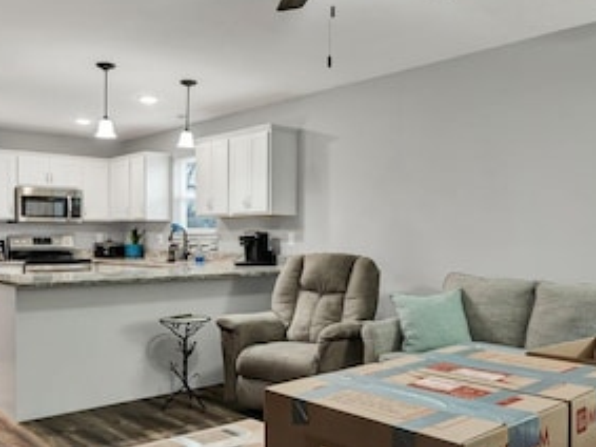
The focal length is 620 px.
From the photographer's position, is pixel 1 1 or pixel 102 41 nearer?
pixel 1 1

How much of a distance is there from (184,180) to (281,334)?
327 centimetres

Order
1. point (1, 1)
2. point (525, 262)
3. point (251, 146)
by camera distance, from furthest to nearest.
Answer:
point (251, 146)
point (525, 262)
point (1, 1)

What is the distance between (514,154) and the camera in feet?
13.5

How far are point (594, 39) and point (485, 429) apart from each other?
3472 millimetres

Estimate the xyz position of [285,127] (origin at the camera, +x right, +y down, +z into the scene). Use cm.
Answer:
(-11, -85, 565)

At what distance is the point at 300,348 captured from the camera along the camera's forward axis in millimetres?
3970

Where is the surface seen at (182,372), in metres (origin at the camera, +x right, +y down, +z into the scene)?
(-0.86, 1.11, 4.58)

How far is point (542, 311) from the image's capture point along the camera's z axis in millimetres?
3498

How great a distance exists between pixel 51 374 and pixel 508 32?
142 inches

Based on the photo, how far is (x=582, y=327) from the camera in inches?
129

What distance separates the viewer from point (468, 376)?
1236mm

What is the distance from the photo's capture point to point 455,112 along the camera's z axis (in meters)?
4.46

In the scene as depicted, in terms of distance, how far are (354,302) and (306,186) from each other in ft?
5.31

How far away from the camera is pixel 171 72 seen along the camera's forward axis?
484cm

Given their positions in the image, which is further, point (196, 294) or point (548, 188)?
point (196, 294)

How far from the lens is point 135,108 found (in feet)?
20.2

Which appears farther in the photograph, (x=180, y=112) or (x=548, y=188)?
(x=180, y=112)

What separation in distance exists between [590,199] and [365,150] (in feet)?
6.15

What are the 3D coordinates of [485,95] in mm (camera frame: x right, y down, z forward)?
(1290, -868, 4292)

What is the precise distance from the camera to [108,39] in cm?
402

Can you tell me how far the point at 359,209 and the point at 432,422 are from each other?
13.8 ft

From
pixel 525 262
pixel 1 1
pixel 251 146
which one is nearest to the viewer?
pixel 1 1
